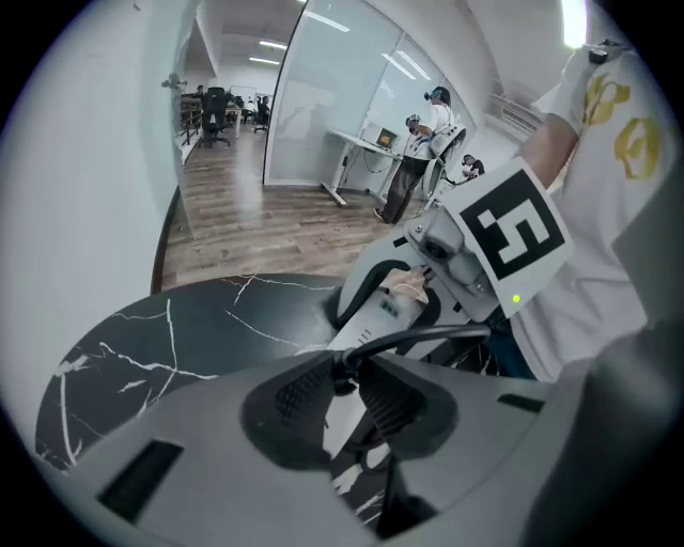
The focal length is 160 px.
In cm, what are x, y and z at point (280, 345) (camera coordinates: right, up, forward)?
(-5.8, -6.8, 14.0)

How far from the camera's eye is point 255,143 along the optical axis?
2505 millimetres

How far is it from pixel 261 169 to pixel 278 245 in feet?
5.116

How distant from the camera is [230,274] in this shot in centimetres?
91.8

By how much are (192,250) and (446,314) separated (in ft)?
4.563

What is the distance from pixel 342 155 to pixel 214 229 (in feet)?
5.106

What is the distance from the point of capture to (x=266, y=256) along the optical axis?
1.098 m

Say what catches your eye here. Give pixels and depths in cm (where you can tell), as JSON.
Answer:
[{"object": "plug", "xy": [340, 374]}, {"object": "desk", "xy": [369, 144], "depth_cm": 155.2}]

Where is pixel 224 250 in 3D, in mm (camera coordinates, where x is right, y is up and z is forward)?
(-831, 166, 998)

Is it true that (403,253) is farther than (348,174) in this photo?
No

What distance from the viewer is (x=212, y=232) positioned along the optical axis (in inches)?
40.97

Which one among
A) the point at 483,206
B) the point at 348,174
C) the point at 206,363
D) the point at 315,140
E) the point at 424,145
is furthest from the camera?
the point at 348,174

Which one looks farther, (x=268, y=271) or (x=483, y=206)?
(x=268, y=271)

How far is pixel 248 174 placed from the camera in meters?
1.707

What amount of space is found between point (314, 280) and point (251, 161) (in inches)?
109.68

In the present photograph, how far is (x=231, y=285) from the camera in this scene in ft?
0.524

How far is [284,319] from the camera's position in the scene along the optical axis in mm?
158

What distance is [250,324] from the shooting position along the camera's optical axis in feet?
0.467
